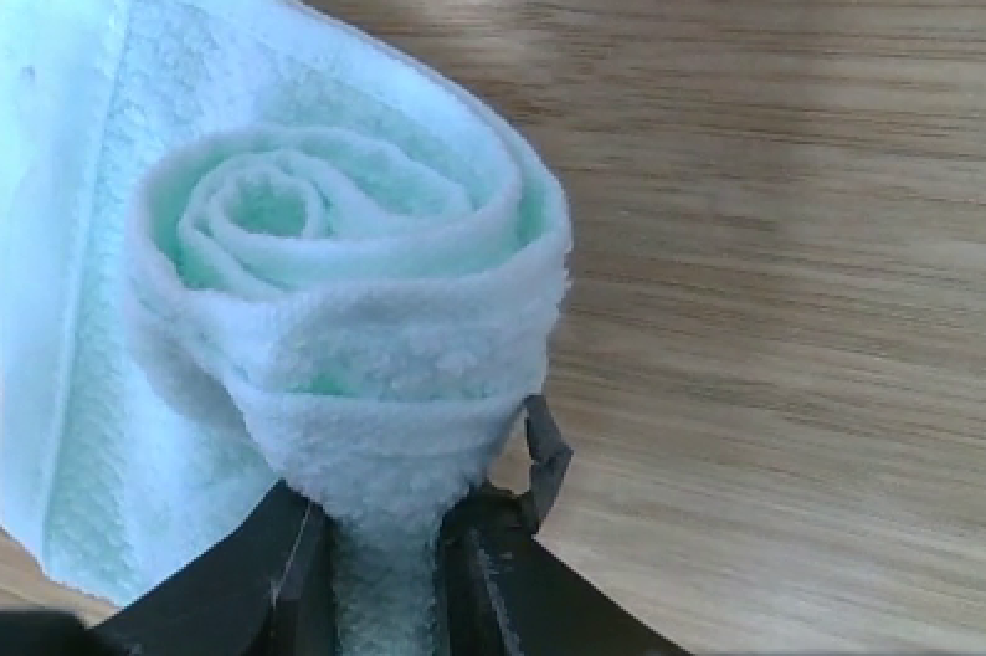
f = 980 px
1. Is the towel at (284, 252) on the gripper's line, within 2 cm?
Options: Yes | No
No
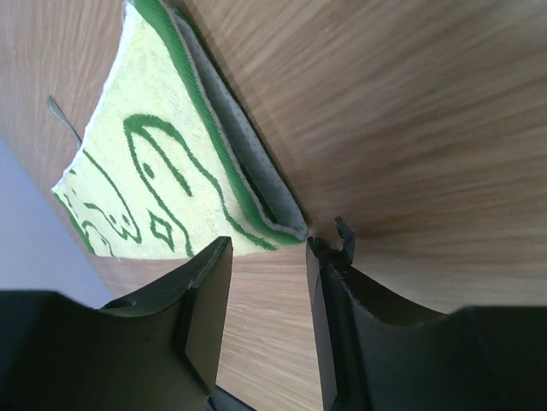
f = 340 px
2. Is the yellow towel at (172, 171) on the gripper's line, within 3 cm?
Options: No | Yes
No
